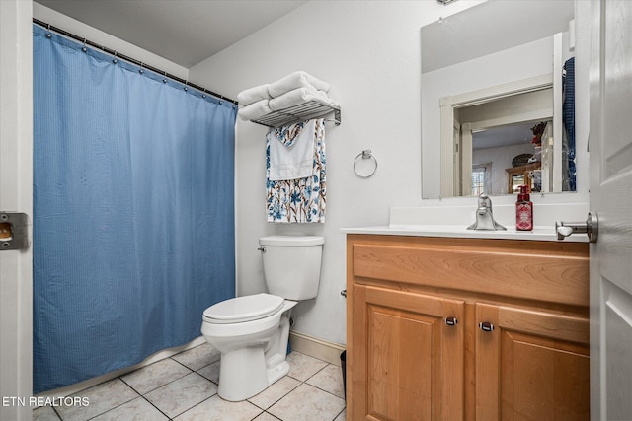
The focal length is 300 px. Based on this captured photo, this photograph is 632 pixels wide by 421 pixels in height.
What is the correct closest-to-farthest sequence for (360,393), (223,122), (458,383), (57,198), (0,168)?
(0,168), (458,383), (360,393), (57,198), (223,122)

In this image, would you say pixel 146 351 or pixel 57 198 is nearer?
pixel 57 198

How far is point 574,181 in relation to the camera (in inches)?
46.8

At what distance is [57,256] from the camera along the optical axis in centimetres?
147

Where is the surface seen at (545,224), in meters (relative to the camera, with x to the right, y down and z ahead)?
(0.94, 0.06, 1.21)

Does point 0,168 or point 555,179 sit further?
point 555,179

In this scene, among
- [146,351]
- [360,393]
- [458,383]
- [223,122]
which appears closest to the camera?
[458,383]

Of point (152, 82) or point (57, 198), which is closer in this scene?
point (57, 198)

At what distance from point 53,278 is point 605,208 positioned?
204cm

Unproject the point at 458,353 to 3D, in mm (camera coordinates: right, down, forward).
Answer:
(460, 462, 956)

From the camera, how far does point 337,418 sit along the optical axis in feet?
4.45

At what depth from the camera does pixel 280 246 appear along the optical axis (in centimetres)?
182

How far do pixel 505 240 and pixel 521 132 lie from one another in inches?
25.8

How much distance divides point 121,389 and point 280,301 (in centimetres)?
96

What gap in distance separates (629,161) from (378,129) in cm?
134

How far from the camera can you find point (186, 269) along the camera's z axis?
2.02 m

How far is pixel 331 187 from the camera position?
1.88 m

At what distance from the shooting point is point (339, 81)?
184cm

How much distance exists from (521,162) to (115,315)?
7.23 ft

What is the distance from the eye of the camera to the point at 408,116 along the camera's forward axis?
1568 millimetres

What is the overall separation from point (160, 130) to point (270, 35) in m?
1.05

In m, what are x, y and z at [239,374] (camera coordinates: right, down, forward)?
(-0.39, 0.83, 1.50)

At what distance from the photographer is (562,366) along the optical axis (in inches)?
32.1
